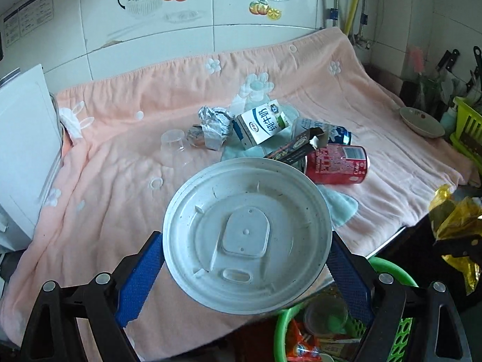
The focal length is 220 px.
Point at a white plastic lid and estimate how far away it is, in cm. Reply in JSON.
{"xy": [246, 228], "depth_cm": 11.7}
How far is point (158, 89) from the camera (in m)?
0.46
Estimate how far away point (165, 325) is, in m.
0.17
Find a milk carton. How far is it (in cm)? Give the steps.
Location: (261, 126)
Edge pixels: (252, 108), (266, 140)
Size in pixels = sqrt((266 - 252)^2 + (140 - 108)^2) = 35 px
Real size: about 6.4 cm
Distance = focal length * real size / size in pixels = 220 * 6.4 / 35 = 40.2 cm
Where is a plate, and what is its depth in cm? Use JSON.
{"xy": [421, 122], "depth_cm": 52.9}
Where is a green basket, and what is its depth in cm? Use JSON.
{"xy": [280, 348], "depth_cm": 20.9}
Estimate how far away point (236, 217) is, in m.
0.12
